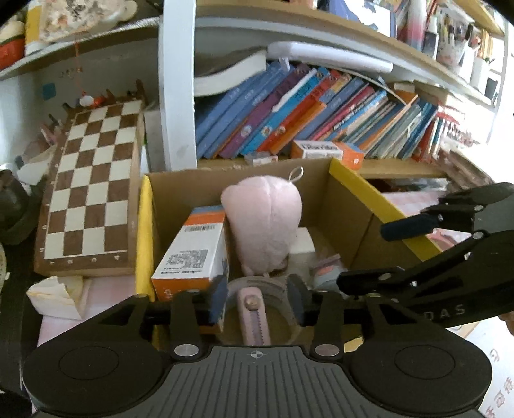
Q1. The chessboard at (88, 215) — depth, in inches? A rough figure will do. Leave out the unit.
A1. 9

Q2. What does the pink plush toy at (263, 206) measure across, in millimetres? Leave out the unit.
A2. 70

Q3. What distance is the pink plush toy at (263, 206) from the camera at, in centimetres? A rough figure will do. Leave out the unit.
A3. 22

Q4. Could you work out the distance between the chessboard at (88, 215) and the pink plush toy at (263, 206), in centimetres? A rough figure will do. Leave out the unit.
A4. 21

